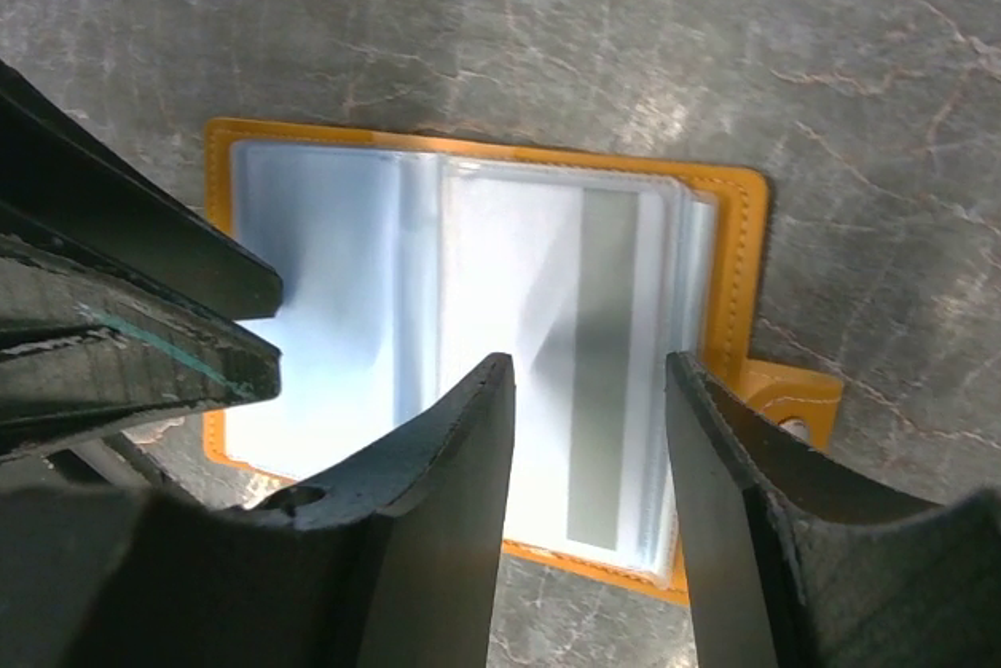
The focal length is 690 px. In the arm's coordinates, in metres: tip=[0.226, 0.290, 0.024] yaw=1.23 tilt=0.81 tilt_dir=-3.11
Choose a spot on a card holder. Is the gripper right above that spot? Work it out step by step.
Card holder: at (399, 165)
Spot straight below the gripper: (615, 351)
Offset right in the image ≈ -0.057 m
Offset up in the image ≈ 0.044 m
Image right, in the arm's axes = (cos(yaw), sin(yaw)) = (cos(1.23), sin(1.23)) = (0.334, 0.942)
Image up, in the arm's axes = (-sin(yaw), cos(yaw)) = (-0.942, 0.334)
Move = offset right × image right + offset up × image up = -0.057 × (0.334, 0.942) + 0.044 × (-0.942, 0.334) = (-0.060, -0.039) m
Goal = tip + move = (0.226, 0.290) + (-0.060, -0.039) = (0.166, 0.251) m
Distance to move = √((-0.060)² + (-0.039)²) = 0.072 m
Lined up (within 0.02 m)? 0.072 ≥ 0.02, so no
